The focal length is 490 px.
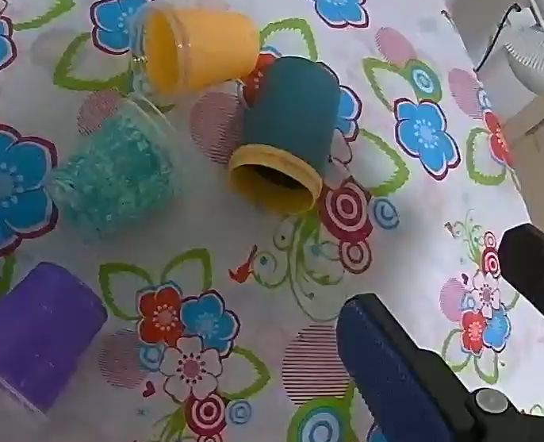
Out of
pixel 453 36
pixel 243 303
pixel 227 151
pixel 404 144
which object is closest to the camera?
pixel 243 303

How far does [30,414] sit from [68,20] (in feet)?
1.016

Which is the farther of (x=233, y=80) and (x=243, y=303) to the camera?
(x=233, y=80)

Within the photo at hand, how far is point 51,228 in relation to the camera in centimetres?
30.0

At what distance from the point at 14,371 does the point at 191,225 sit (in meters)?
0.164

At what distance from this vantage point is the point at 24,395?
0.206 meters

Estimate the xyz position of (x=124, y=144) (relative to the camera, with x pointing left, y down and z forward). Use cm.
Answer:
(8.5, -4.4, 27.0)

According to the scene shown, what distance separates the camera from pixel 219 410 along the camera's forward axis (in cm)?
30.6

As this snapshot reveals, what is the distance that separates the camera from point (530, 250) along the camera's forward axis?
130 millimetres

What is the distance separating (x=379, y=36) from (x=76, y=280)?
0.391 m

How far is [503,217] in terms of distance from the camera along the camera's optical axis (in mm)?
461

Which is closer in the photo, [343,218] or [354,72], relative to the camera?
[343,218]

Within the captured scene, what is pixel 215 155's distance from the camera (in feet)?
1.191

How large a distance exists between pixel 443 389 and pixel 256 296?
257 mm

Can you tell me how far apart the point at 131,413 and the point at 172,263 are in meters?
0.105

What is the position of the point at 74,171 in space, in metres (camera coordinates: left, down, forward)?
(0.114, -0.028, 0.265)

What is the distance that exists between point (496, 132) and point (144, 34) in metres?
0.391

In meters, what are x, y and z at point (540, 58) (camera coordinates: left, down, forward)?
(-0.501, -0.255, 0.745)

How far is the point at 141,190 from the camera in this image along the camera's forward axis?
277mm

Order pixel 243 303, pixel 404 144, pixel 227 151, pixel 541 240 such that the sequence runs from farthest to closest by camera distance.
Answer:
pixel 404 144 > pixel 227 151 > pixel 243 303 > pixel 541 240

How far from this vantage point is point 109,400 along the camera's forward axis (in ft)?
0.925

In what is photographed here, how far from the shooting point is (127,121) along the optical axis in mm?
273

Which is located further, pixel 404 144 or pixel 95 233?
pixel 404 144
